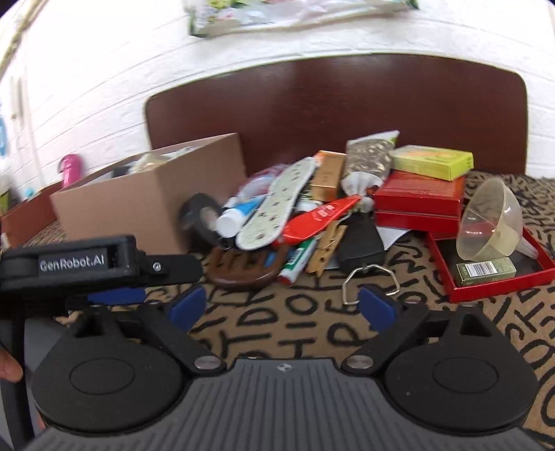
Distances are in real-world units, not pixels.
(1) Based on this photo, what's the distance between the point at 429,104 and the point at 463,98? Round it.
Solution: 0.08 m
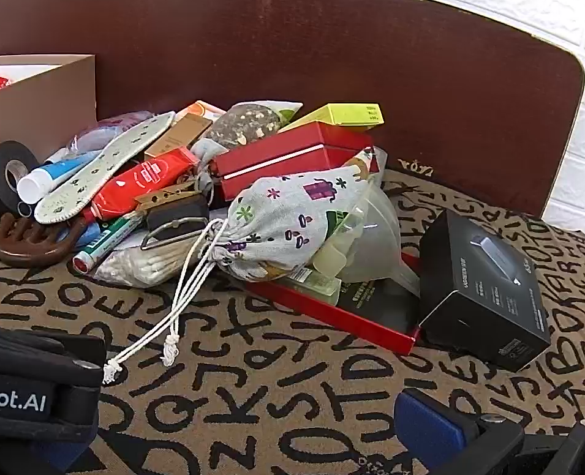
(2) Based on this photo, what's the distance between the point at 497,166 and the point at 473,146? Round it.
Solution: 0.05 m
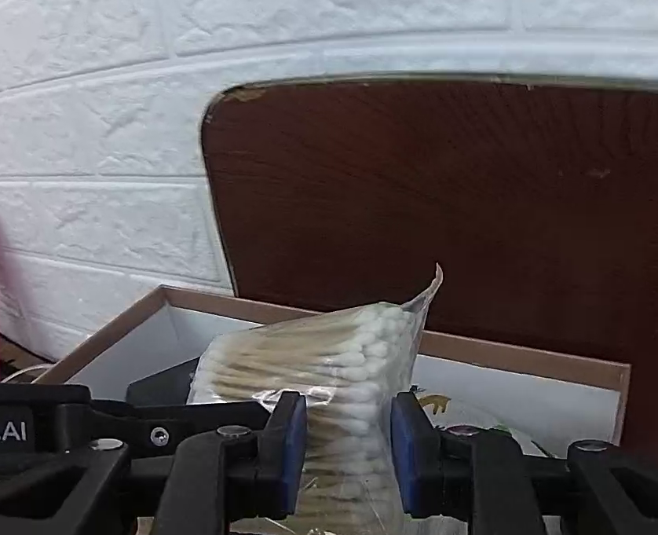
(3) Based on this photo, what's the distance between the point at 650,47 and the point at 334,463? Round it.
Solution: 0.20 m
